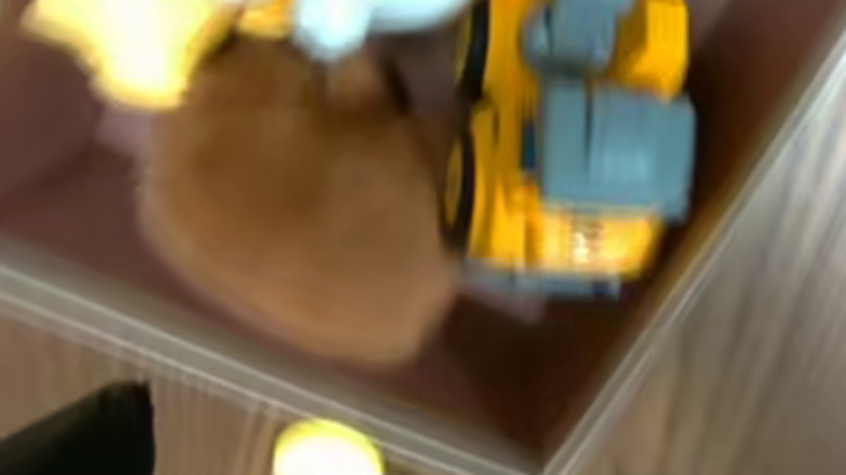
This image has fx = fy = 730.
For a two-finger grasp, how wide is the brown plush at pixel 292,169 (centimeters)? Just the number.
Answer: 8.4
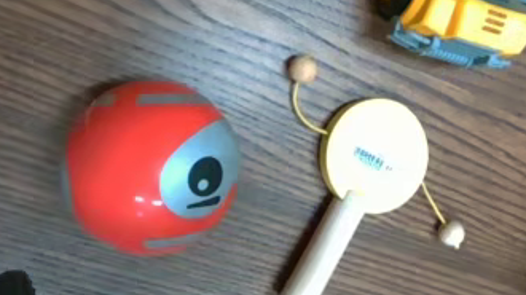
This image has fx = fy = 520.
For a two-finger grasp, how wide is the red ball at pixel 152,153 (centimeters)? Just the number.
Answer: 5.3
